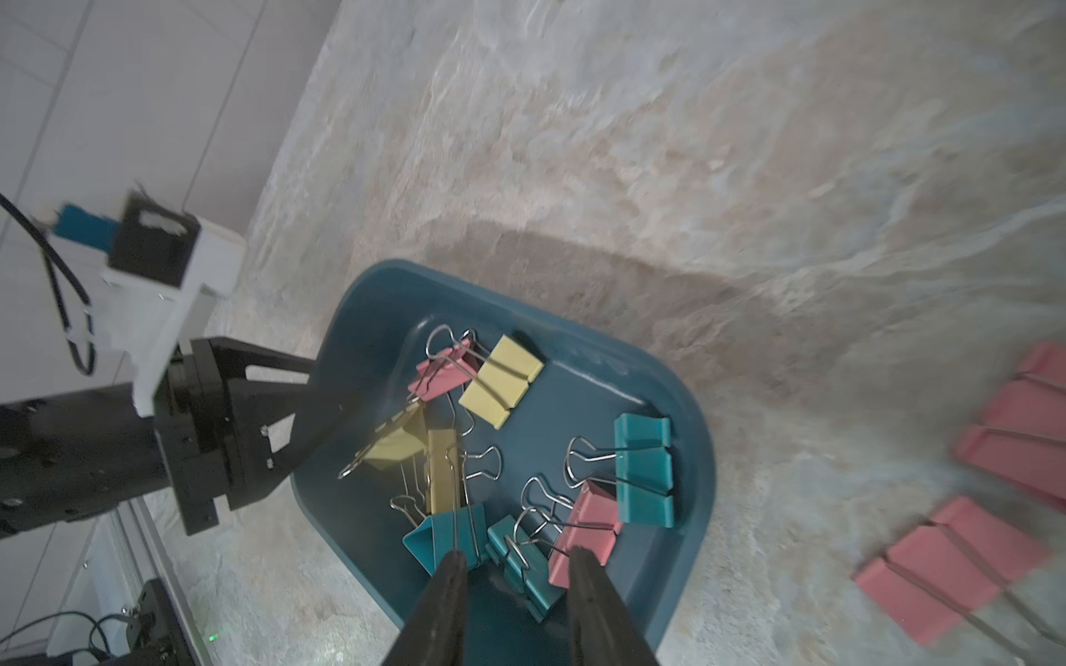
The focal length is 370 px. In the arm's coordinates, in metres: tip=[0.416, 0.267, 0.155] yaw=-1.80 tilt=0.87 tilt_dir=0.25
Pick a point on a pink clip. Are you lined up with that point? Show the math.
Pink clip: pixel (594, 507)
Spot straight below the gripper: (619, 520)
Offset right in the image ≈ -0.015 m
Offset up in the image ≈ 0.004 m
Image right, in the arm's axes = (cos(yaw), sin(yaw)) = (cos(-1.80), sin(-1.80)) = (-0.227, -0.974)
Image up, in the arm's axes = (-sin(yaw), cos(yaw)) = (0.974, -0.227)
Move = offset right × image right + offset up × image up = -0.015 × (-0.227, -0.974) + 0.004 × (0.974, -0.227) = (0.007, 0.014) m
New position = tip + move = (0.416, 0.267) + (0.007, 0.014) = (0.423, 0.281) m
Length of the move = √(0.007² + 0.014²) = 0.016 m
Lined up (within 0.02 m)? 0.016 < 0.02, so yes
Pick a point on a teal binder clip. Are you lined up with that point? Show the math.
Teal binder clip: pixel (642, 479)
Spot straight below the gripper: (619, 520)
Offset right in the image ≈ 0.010 m
Offset up in the image ≈ 0.017 m
Image right, in the arm's axes = (cos(yaw), sin(yaw)) = (cos(-1.80), sin(-1.80)) = (-0.227, -0.974)
Image up, in the arm's axes = (-sin(yaw), cos(yaw)) = (0.974, -0.227)
Move = offset right × image right + offset up × image up = 0.010 × (-0.227, -0.974) + 0.017 × (0.974, -0.227) = (0.014, -0.014) m
New position = tip + move = (0.416, 0.267) + (0.014, -0.014) = (0.430, 0.253) m
Length of the move = √(0.014² + (-0.014)²) = 0.01980 m
Lined up (within 0.02 m)? 0.01980 < 0.02, so yes
